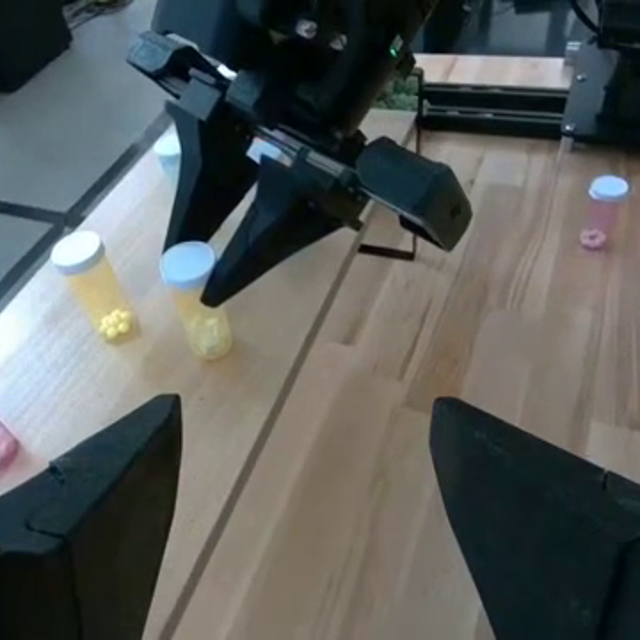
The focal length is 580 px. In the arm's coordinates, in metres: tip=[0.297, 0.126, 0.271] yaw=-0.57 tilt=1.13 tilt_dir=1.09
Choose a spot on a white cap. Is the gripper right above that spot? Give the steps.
White cap: pixel (187, 260)
Spot straight below the gripper: below the picture
Gap right in the picture ≈ -0.061 m
Gap up in the picture ≈ 0.146 m
Picture right, in the arm's axes = (cos(yaw), sin(yaw)) = (cos(-0.57), sin(-0.57)) = (0.842, -0.540)
Picture up, in the arm's axes = (-sin(yaw), cos(yaw)) = (0.540, 0.842)
Move = gap right * picture right + gap up * picture up = -0.061 * (0.842, -0.540) + 0.146 * (0.540, 0.842) = (0.027, 0.156) m
Target = tip + move = (0.297, 0.126) + (0.027, 0.156) = (0.324, 0.282) m
Length of the move = sqrt(0.027^2 + 0.156^2) = 0.158 m
Lined up (within 0.02 m)? 0.158 >= 0.02, so no
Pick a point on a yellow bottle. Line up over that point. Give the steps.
Yellow bottle: pixel (80, 264)
Spot straight below the gripper: below the picture
Gap right in the picture ≈ -0.119 m
Gap up in the picture ≈ 0.162 m
Picture right, in the arm's axes = (cos(yaw), sin(yaw)) = (cos(-0.57), sin(-0.57)) = (0.842, -0.540)
Picture up, in the arm's axes = (-sin(yaw), cos(yaw)) = (0.540, 0.842)
Move = gap right * picture right + gap up * picture up = -0.119 * (0.842, -0.540) + 0.162 * (0.540, 0.842) = (-0.013, 0.201) m
Target = tip + move = (0.297, 0.126) + (-0.013, 0.201) = (0.284, 0.327) m
Length of the move = sqrt((-0.013)^2 + 0.201^2) = 0.201 m
Lined up already (within 0.02 m)? 0.201 >= 0.02, so no
